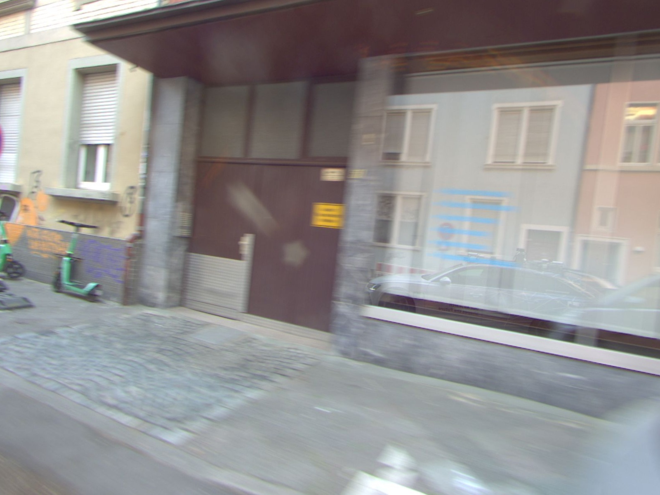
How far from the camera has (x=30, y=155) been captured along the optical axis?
806 cm

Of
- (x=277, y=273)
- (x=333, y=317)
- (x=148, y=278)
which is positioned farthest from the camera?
(x=148, y=278)

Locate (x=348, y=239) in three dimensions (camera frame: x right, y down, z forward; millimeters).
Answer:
(216, -94, 4751)

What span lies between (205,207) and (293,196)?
1.64 m

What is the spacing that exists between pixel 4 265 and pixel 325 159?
640 centimetres

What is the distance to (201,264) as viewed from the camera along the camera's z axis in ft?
20.9

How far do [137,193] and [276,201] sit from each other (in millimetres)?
2481

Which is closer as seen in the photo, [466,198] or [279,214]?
[466,198]

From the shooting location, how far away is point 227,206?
614 cm

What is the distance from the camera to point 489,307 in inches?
178

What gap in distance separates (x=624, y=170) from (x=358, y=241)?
277 centimetres

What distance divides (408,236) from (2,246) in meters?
7.24

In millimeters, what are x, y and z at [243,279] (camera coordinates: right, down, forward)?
(-1253, 453, 5939)

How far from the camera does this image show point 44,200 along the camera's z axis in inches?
307

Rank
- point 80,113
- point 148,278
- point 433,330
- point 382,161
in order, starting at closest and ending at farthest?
point 433,330, point 382,161, point 148,278, point 80,113

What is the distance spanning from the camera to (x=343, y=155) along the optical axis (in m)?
5.32

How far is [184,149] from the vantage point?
625 cm

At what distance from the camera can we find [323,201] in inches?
211

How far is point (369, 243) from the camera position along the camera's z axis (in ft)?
15.2

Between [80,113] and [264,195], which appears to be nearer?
[264,195]

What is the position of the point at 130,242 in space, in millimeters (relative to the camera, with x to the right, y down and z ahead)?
(-3027, -64, 6297)

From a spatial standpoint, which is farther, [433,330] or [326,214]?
[326,214]

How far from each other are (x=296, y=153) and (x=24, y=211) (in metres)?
6.04
